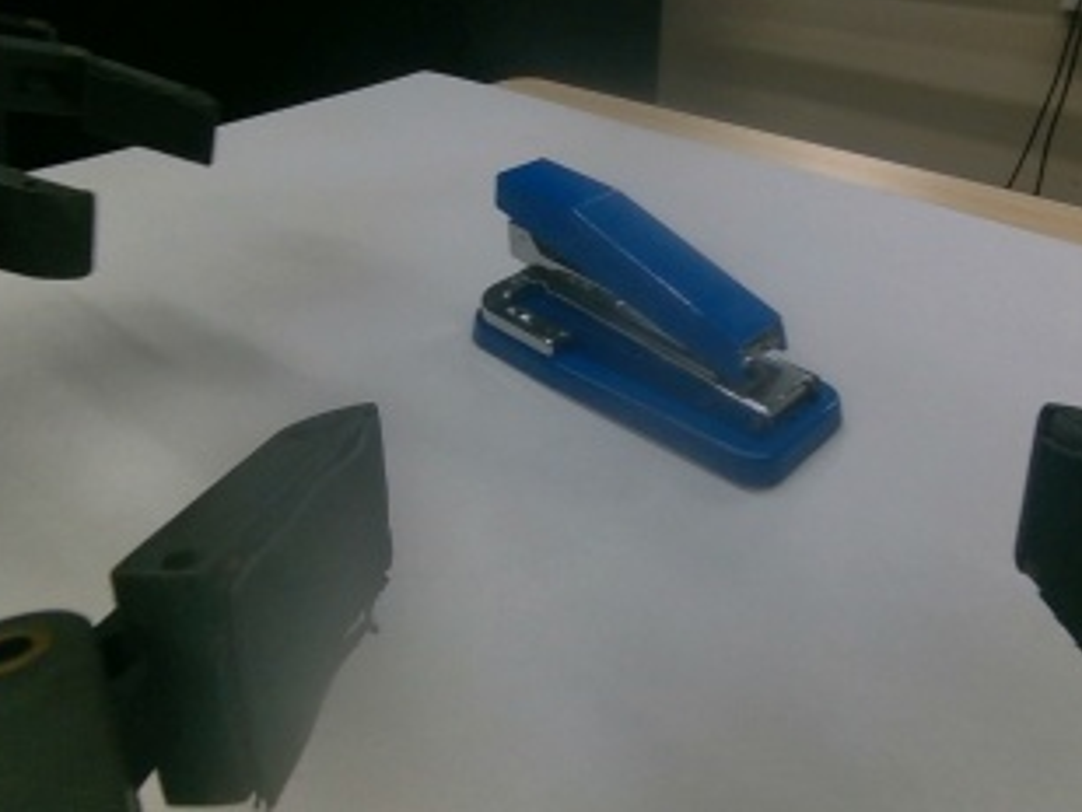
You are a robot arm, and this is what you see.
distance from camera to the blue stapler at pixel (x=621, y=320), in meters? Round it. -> approximately 0.25 meters
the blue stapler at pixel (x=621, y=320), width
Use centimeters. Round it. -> approximately 6 centimeters
